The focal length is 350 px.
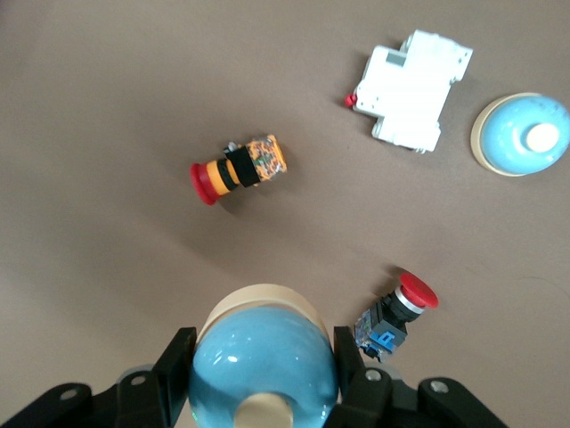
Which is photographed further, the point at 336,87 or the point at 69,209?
the point at 69,209

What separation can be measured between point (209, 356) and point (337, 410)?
5.4 cm

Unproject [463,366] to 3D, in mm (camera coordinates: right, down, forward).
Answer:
(173, 147, 335)

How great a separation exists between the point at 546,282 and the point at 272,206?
0.836 feet

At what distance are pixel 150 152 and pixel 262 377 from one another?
25.5cm

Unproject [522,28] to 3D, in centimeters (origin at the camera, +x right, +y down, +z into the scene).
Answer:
(18.0, -14.3, 26.1)

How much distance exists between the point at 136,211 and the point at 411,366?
1.012ft

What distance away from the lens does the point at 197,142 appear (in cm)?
30.7

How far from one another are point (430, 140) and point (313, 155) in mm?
95

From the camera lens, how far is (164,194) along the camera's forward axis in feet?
1.058

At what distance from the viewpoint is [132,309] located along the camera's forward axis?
35.7cm

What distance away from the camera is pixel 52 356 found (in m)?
0.383

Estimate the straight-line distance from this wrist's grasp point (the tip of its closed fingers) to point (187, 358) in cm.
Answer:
3.9

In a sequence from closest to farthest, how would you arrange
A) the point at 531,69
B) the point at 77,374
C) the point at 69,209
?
the point at 531,69 → the point at 69,209 → the point at 77,374

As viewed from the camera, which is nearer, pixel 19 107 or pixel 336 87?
pixel 336 87

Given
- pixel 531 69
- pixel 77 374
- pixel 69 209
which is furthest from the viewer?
pixel 77 374

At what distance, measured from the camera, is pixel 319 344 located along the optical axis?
0.127 meters

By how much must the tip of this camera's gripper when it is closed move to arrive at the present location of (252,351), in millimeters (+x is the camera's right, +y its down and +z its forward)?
(-1, -13, -45)

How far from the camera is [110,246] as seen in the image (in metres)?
0.341

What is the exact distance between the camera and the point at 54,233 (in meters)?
0.344

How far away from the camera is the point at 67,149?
321 mm

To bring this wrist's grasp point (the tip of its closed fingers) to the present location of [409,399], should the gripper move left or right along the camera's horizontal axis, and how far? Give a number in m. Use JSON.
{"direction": "right", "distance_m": 0.049}

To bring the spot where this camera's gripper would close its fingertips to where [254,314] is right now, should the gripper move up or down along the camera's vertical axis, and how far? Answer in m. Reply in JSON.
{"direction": "up", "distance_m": 0.023}

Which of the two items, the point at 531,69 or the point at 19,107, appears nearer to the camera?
the point at 531,69

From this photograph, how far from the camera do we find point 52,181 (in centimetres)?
33.0

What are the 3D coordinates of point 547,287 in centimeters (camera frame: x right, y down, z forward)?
(23.4, 6.5, 30.7)

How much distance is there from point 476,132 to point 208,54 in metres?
0.228
